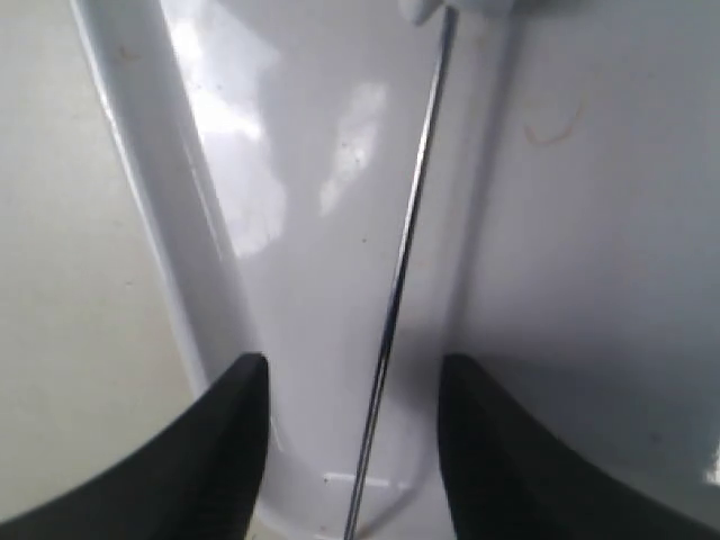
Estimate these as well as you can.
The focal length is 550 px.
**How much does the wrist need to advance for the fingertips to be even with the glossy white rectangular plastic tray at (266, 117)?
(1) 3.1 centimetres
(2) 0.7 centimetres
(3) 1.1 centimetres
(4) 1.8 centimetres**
1

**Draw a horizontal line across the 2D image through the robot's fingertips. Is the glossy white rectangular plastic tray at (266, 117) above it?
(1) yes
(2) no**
1

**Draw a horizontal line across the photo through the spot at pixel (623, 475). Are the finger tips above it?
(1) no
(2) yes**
2

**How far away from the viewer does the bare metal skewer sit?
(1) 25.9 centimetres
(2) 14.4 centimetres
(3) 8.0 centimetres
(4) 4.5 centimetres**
2

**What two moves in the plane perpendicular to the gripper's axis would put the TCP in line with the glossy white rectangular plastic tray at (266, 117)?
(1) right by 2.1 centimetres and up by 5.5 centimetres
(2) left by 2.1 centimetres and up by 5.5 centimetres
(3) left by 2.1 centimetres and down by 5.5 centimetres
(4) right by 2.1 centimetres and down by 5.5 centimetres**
2

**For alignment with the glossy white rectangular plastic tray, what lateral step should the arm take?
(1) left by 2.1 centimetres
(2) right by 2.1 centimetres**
1

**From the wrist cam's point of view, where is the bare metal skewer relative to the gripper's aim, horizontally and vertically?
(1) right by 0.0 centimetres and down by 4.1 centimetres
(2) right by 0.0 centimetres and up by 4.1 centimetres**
1

